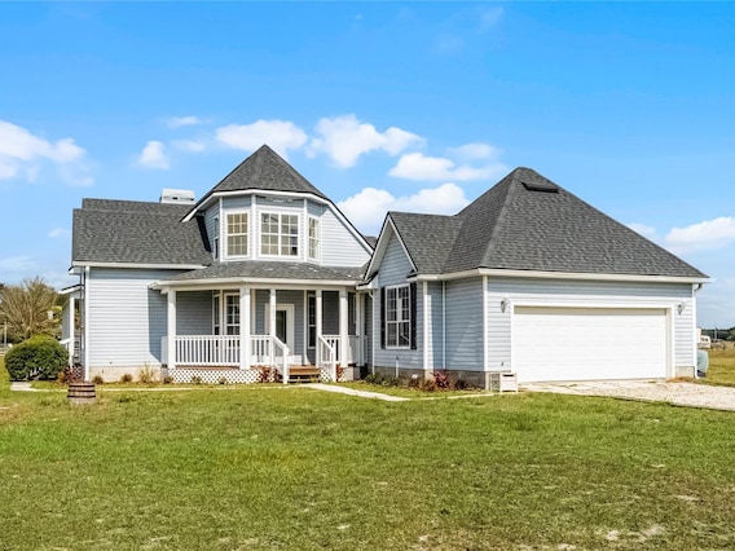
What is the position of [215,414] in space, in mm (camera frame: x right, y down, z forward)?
(-2947, 2697, 15316)

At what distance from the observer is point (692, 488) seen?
26.3 feet

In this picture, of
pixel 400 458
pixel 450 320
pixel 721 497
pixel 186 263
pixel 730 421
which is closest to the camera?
pixel 721 497

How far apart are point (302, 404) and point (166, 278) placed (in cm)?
1155

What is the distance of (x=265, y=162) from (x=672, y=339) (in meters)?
14.9

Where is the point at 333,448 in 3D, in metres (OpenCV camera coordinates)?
(-0.48, 2.40, 10.96)

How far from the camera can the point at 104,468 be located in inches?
380

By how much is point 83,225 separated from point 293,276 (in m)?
7.94

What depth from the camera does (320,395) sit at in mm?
19452

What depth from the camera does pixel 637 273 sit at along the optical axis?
2202cm

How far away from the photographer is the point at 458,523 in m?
6.82

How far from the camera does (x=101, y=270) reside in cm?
2596

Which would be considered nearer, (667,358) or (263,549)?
(263,549)

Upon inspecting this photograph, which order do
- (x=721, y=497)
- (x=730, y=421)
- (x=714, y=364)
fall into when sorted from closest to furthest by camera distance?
(x=721, y=497)
(x=730, y=421)
(x=714, y=364)

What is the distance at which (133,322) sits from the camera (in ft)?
86.5

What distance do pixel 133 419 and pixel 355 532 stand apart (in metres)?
9.10

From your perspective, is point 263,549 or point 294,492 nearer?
point 263,549

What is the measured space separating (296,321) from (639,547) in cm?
2176

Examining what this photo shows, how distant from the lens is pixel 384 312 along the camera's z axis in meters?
24.4

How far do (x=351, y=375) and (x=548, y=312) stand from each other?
7.50 metres

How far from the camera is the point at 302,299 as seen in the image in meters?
27.4

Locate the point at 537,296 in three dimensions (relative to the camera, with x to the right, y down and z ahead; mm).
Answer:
(4537, 569, 20965)
